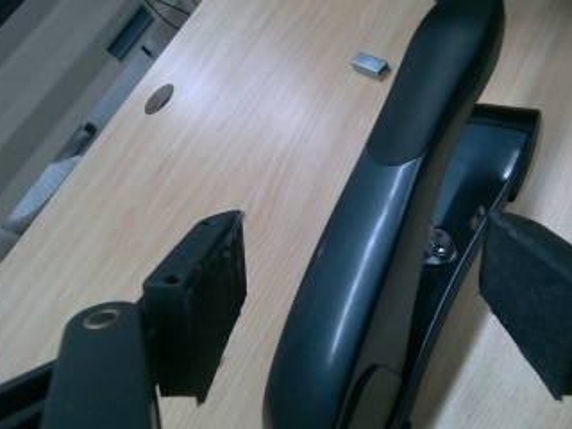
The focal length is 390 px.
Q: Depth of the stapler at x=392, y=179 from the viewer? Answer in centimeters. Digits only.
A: 14.3
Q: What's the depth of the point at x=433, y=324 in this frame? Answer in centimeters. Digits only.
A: 19.0
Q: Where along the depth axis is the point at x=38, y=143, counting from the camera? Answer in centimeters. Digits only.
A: 136.4
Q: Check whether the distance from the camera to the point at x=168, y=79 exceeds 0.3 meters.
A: Yes.
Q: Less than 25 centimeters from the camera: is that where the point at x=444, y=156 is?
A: Yes.
